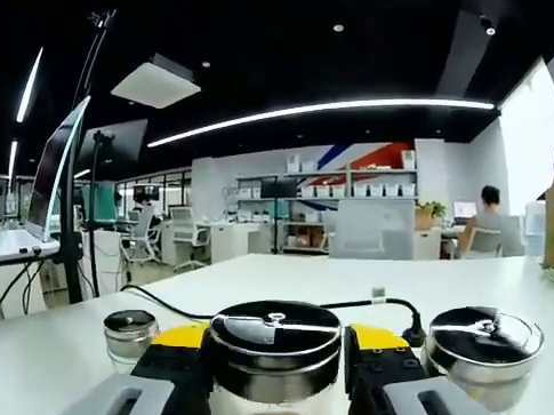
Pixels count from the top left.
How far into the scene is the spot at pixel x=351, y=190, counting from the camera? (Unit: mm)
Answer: Its depth is about 4713 mm.
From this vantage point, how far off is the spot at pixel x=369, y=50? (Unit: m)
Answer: I'd estimate 2.410 m.
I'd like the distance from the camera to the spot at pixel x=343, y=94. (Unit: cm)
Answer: 360.0 cm.
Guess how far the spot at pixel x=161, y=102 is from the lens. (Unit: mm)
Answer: Maybe 2969 mm.
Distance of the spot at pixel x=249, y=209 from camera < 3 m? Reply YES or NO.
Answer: NO
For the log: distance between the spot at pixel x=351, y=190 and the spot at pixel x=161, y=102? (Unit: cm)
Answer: Close to 380.7 cm.
